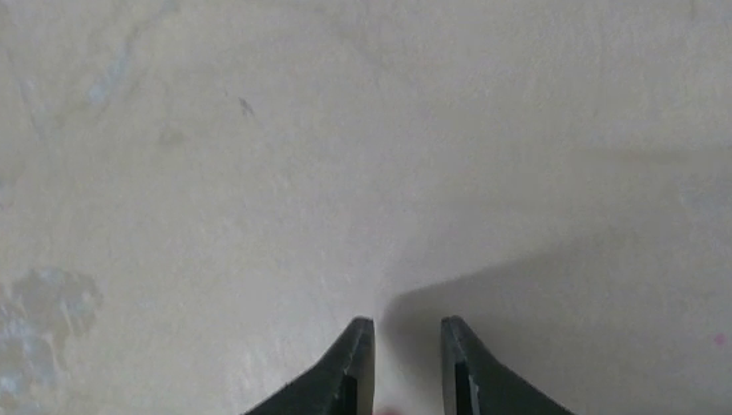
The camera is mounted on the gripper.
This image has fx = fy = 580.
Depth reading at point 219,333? 17.6cm
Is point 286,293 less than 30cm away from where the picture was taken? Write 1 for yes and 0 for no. 1
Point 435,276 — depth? 15.2cm
